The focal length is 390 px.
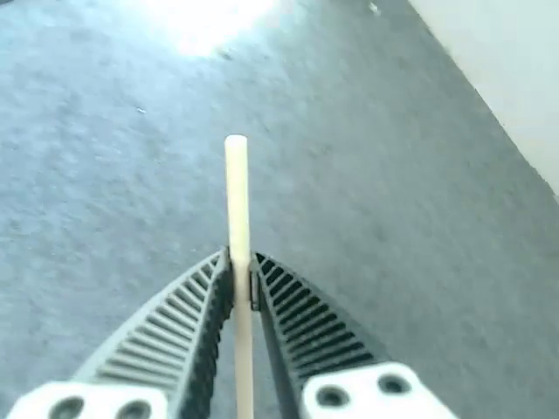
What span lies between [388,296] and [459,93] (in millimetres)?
217

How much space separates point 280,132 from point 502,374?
0.905ft

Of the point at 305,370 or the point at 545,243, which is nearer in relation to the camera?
the point at 305,370

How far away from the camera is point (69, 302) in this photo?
28.6 centimetres

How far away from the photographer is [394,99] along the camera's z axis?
0.374 m

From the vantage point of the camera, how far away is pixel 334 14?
1.271 ft

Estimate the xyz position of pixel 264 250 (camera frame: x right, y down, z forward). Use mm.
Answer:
(-11, 30, 314)

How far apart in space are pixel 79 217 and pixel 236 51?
0.197 m

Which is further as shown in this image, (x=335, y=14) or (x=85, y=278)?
(x=335, y=14)

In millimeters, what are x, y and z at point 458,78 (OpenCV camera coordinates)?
(179, -133, 395)

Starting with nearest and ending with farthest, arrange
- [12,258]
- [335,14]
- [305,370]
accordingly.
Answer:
[305,370]
[12,258]
[335,14]

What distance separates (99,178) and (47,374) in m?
0.145

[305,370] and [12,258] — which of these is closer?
[305,370]

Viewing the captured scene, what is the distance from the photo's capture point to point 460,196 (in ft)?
1.185

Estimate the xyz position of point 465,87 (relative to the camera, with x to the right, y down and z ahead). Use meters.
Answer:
(0.186, -0.124, 0.394)

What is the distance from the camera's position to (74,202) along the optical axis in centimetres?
30.3

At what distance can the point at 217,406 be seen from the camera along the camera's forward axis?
0.280m

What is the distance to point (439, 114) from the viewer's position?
14.92 inches

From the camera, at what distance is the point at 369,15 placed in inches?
15.53

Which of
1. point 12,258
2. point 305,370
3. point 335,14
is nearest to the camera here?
point 305,370

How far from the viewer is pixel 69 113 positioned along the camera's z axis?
0.319m

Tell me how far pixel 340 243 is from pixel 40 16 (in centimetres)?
31.8

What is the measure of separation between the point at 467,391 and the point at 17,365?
1.106 ft
